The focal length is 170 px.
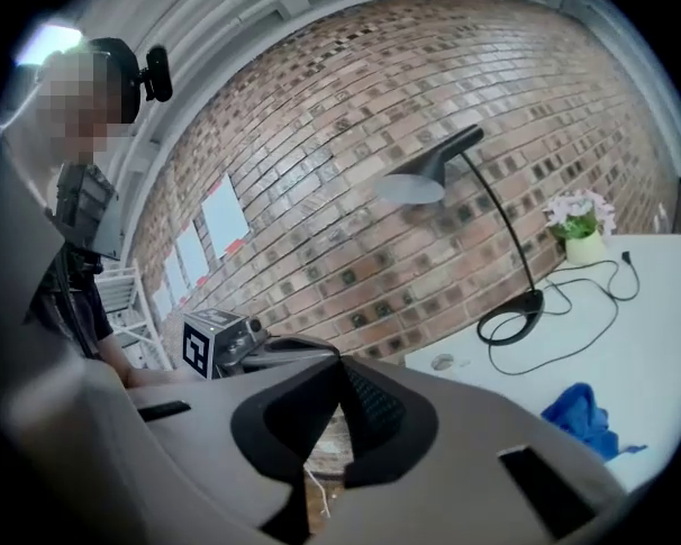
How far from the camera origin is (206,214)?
615 mm

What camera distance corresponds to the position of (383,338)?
1.554ft

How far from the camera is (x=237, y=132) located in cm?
53.3

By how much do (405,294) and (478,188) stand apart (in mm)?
364

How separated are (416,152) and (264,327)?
0.756 m

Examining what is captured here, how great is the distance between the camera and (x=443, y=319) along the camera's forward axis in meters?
0.424

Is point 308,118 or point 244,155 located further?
point 244,155

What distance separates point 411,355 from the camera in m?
0.439

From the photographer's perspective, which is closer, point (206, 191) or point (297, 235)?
point (297, 235)

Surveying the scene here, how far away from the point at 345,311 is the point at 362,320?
0.185 ft

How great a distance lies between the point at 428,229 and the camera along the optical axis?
408 mm

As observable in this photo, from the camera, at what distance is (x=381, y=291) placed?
1.508 ft

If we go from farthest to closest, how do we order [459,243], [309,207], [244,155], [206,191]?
[206,191]
[244,155]
[309,207]
[459,243]

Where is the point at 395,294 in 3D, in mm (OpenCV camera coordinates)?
(150, 63, 452)

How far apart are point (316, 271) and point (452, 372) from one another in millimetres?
436

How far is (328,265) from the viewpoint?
490 millimetres

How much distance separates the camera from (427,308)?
43.3 centimetres

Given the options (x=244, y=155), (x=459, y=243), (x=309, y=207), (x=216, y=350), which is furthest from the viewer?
(x=244, y=155)

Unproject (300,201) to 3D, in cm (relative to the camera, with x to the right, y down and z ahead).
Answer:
(-12.4, -21.9, 49.1)

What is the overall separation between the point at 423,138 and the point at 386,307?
497mm

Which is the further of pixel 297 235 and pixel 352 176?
pixel 297 235

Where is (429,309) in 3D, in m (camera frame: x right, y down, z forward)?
(0.248, 0.104, 0.431)

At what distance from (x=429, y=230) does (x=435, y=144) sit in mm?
256
